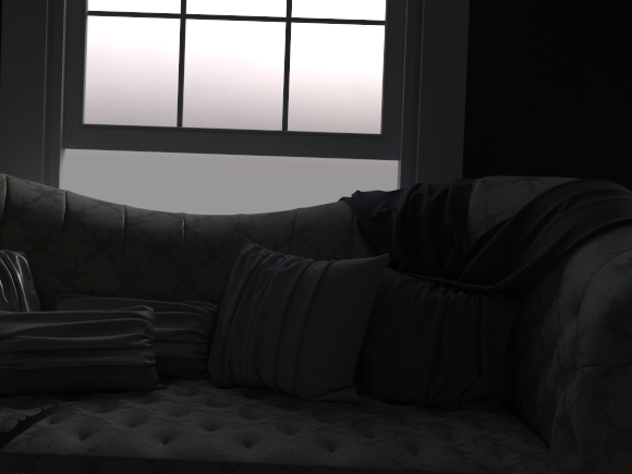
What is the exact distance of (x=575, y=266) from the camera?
268 centimetres

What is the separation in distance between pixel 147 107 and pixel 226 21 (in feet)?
1.55

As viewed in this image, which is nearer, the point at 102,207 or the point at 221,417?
the point at 221,417

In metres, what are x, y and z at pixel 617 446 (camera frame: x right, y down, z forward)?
(0.71, 0.49, 2.35)

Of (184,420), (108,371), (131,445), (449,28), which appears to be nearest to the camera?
(131,445)

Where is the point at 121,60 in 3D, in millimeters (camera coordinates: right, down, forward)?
(-790, -717, 3867)

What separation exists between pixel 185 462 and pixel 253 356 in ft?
2.06

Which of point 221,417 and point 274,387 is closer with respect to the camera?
point 221,417

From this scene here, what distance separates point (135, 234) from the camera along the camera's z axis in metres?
3.31

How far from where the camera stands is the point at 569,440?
247 centimetres

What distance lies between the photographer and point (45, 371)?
2752 mm

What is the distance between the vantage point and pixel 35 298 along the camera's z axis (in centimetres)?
311

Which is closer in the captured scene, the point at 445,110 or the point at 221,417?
the point at 221,417

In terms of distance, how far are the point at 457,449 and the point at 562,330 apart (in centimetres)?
45

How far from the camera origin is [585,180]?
118 inches

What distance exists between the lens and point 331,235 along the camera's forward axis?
3303mm

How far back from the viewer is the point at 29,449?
7.74 ft

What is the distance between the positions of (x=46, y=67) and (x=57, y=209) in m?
0.76

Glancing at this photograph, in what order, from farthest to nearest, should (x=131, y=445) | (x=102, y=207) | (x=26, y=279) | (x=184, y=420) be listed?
(x=102, y=207), (x=26, y=279), (x=184, y=420), (x=131, y=445)

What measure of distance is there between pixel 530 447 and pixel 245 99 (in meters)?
1.94

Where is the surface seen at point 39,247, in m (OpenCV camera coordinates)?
(-0.93, 0.04, 3.23)

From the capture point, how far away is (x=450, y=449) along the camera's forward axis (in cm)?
246

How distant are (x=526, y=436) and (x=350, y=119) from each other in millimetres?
1679
